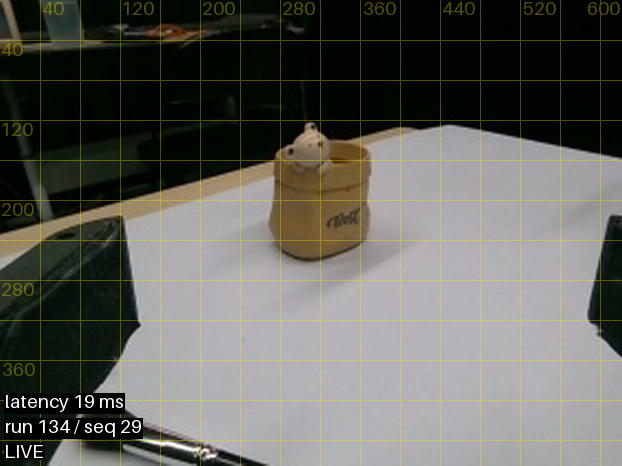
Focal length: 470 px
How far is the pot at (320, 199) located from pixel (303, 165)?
Around 3.1 cm
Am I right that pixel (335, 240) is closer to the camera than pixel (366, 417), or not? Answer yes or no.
No
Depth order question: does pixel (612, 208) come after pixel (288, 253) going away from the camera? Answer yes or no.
Yes
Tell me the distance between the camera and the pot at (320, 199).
Around 35.3 cm
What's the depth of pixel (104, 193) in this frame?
Around 215.3 cm
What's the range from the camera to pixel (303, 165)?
Around 33.7 cm
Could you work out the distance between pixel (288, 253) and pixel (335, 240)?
Around 4.0 cm
